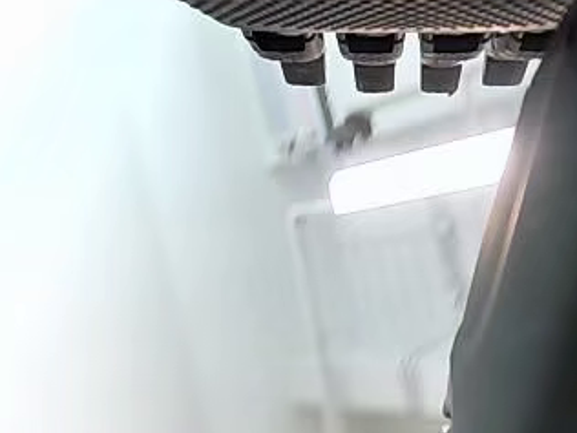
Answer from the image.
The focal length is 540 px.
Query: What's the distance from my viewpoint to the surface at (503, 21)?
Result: Around 72mm
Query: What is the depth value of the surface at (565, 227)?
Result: Around 49mm
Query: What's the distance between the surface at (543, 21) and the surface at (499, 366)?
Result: Around 47mm
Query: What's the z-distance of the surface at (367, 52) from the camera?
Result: Around 134mm
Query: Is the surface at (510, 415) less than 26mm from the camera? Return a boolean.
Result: False
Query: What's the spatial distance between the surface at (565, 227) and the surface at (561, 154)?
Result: Around 7mm
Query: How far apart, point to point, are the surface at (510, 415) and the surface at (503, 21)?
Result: Around 52mm
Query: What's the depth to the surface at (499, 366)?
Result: Around 61mm
